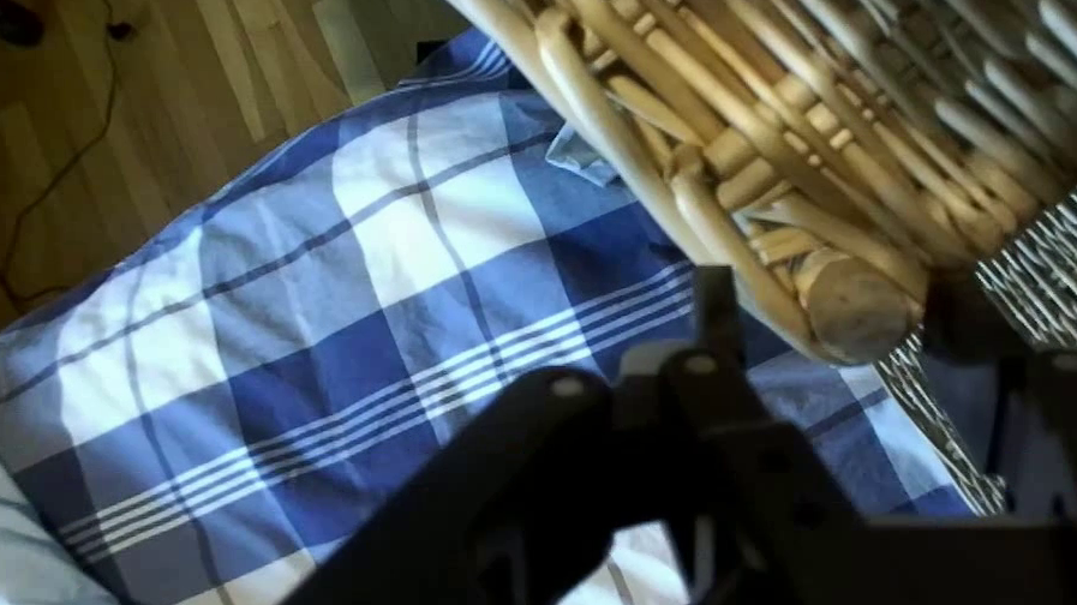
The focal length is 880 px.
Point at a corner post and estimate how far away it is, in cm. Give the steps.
Pixel: (860, 309)
Edges: (808, 264), (893, 349)
Size in the image = sqrt((893 - 808)**2 + (349 - 264)**2) = 120 px
True size ~ 2.3 cm
Depth = focal length * true size / size in the image = 880 * 2.3 / 120 = 16.9 cm
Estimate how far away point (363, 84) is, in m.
1.49
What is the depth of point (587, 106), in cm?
16.9
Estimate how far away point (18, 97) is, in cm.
162.0
